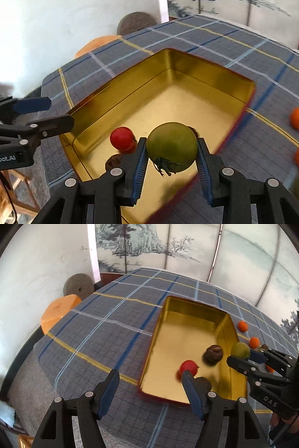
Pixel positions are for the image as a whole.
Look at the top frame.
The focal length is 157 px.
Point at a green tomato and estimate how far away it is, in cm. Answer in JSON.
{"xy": [171, 147], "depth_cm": 9.9}
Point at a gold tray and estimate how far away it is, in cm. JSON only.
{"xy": [177, 62], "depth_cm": 28.1}
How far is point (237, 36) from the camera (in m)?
0.418
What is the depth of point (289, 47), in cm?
37.2
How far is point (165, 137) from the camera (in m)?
0.102
